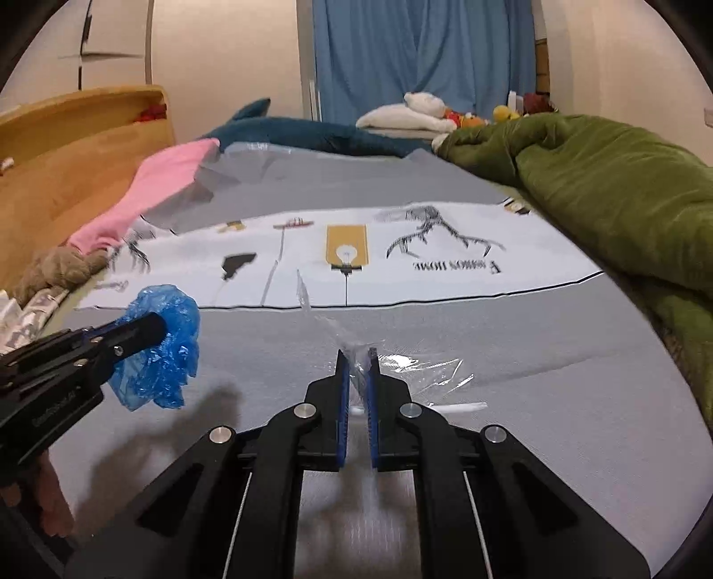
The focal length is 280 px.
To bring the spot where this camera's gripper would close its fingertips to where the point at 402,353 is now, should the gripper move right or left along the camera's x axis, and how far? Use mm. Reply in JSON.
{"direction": "right", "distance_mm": 39}

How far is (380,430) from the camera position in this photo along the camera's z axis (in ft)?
0.24

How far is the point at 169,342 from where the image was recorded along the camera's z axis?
0.14 metres

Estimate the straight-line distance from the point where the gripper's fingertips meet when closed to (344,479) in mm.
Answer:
85

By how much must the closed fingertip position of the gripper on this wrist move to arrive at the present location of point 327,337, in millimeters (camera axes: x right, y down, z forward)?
(-28, 6, 123)

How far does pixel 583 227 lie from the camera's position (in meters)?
0.34

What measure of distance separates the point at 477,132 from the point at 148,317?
3.355ft

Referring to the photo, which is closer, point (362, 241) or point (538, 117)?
point (362, 241)

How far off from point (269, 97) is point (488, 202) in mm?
1011

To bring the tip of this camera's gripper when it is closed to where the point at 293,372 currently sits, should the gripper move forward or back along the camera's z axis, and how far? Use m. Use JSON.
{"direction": "forward", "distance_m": 0.091}

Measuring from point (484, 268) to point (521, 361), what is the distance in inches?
6.33

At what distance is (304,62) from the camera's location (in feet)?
2.99

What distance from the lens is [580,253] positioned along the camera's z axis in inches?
12.84

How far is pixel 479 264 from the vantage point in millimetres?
344

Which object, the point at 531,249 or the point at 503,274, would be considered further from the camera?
the point at 531,249

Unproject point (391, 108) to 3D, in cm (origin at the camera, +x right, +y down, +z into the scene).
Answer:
(17.7, -94.8, 117.0)

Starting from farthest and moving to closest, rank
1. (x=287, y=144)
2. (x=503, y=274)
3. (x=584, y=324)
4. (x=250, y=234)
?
1. (x=287, y=144)
2. (x=250, y=234)
3. (x=503, y=274)
4. (x=584, y=324)

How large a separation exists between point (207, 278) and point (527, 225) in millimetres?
544

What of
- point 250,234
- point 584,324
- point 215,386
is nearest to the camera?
point 215,386

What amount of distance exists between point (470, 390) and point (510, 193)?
25.48 inches

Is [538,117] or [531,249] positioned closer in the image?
[531,249]

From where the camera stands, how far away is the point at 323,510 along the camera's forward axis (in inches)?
5.01

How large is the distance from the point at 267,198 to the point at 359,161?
0.40m

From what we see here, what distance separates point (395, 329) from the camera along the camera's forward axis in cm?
25.8

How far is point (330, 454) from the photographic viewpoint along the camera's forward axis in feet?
0.20

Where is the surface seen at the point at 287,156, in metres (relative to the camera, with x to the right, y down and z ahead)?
(-0.243, -0.480, 0.859)

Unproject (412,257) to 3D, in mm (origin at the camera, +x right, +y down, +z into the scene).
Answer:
(77, -48, 366)
